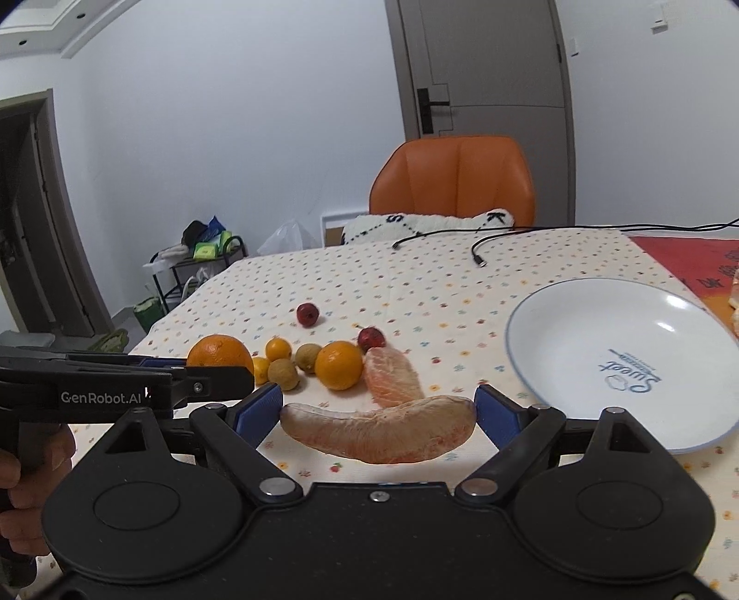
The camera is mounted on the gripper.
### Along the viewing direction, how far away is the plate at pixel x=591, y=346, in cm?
Around 25.2 centimetres.

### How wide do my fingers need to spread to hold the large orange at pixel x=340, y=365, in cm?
Maybe 3.8 centimetres.

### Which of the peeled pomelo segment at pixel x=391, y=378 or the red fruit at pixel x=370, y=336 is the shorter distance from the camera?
Looks like the peeled pomelo segment.

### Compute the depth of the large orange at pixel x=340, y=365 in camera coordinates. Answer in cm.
About 25.4 centimetres.

